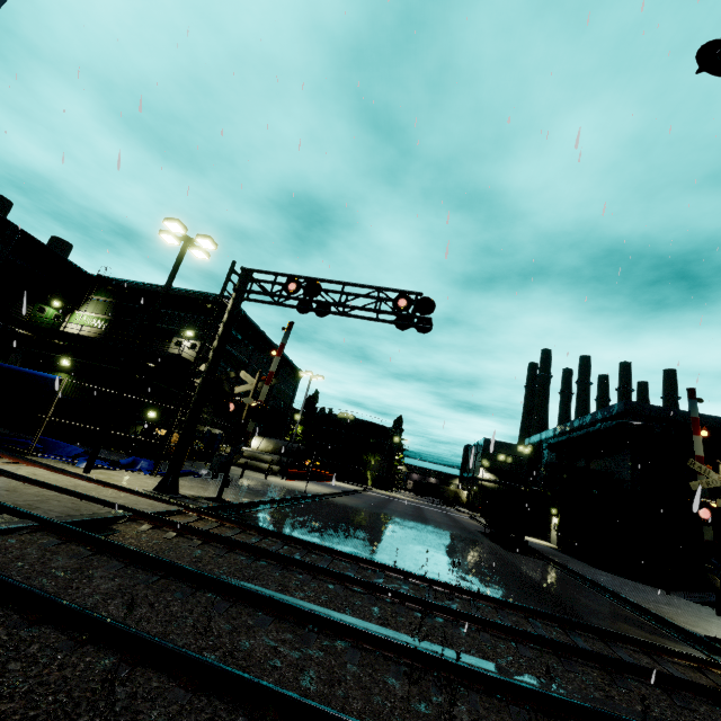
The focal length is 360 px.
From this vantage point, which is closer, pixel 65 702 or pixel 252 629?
pixel 65 702

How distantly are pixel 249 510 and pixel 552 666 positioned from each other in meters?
11.2

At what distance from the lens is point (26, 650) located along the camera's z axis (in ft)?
11.5

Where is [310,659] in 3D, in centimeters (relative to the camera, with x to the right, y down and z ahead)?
(-65, 386, 465)

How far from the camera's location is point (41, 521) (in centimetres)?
659

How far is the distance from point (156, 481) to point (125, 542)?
306 inches

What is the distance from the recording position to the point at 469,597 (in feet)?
29.6

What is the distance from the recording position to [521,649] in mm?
6633

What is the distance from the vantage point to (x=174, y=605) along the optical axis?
514 centimetres

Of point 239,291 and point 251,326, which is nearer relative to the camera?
point 239,291

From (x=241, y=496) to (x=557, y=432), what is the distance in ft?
99.8

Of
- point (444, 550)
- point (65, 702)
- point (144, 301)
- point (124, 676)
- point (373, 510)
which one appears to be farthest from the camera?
point (144, 301)

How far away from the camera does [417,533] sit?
20.4 metres

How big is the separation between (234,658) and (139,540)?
4819 mm

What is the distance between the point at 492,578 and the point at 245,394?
110 ft

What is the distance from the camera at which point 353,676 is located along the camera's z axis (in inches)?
178

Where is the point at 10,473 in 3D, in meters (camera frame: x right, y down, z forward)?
(-9.13, 2.95, 9.41)

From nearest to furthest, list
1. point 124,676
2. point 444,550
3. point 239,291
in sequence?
point 124,676, point 239,291, point 444,550

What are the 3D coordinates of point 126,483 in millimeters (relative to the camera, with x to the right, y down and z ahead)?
(-8121, 4285, 12523)

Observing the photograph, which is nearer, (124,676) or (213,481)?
(124,676)

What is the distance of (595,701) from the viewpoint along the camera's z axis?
18.5ft

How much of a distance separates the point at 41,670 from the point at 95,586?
1972 millimetres

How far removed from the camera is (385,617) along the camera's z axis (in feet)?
22.3
